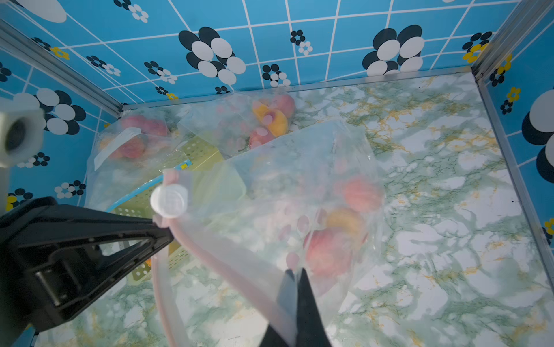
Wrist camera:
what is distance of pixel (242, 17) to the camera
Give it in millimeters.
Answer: 450
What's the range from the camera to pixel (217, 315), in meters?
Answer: 0.414
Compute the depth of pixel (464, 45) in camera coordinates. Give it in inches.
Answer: 19.3
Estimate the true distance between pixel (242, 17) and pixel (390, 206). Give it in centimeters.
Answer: 52.6
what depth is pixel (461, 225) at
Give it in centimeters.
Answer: 39.7
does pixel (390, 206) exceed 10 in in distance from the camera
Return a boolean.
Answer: true
